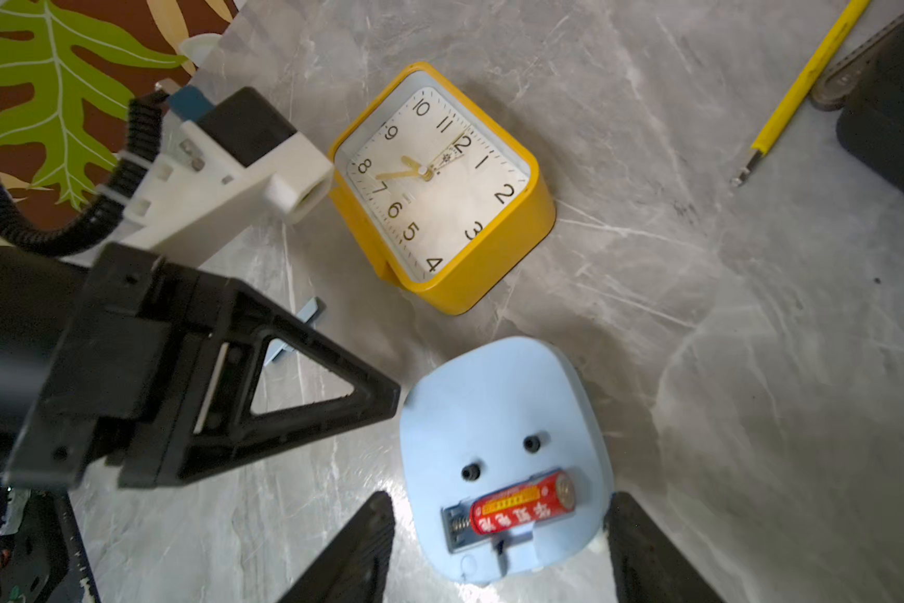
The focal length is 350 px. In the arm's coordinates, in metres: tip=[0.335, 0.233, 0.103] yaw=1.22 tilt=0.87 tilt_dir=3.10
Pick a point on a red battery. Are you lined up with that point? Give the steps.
Red battery: pixel (521, 508)
Where the gripper would land if it went straight down: (537, 494)
Gap right in the image ≈ -0.006 m
Gap up in the image ≈ -0.004 m
Image right, in the arm's axes = (cos(yaw), sin(yaw)) = (cos(1.22), sin(1.22)) = (0.344, 0.939)
Image up, in the arm's axes = (-sin(yaw), cos(yaw)) = (-0.939, 0.344)
Move = gap right × image right + gap up × image up = -0.006 × (0.344, 0.939) + (-0.004) × (-0.939, 0.344) = (0.002, -0.007) m
Target = tip + move = (0.335, 0.233) + (0.002, -0.007) = (0.337, 0.226) m
Length of the move = √(0.002² + (-0.007)²) = 0.007 m
Lined up (within 0.02 m)? 0.007 < 0.02, so yes
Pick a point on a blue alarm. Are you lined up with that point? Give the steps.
Blue alarm: pixel (487, 400)
Where the gripper would land if it went straight down: (537, 494)
Gap right in the image ≈ -0.024 m
Gap up in the image ≈ 0.034 m
Image right, in the arm's axes = (cos(yaw), sin(yaw)) = (cos(1.22), sin(1.22)) = (0.344, 0.939)
Image up, in the arm's axes = (-sin(yaw), cos(yaw)) = (-0.939, 0.344)
Move = gap right × image right + gap up × image up = -0.024 × (0.344, 0.939) + 0.034 × (-0.939, 0.344) = (-0.040, -0.011) m
Target = tip + move = (0.335, 0.233) + (-0.040, -0.011) = (0.295, 0.222) m
Length of the move = √((-0.040)² + (-0.011)²) = 0.041 m
Lined up (within 0.02 m)? 0.041 ≥ 0.02, so no
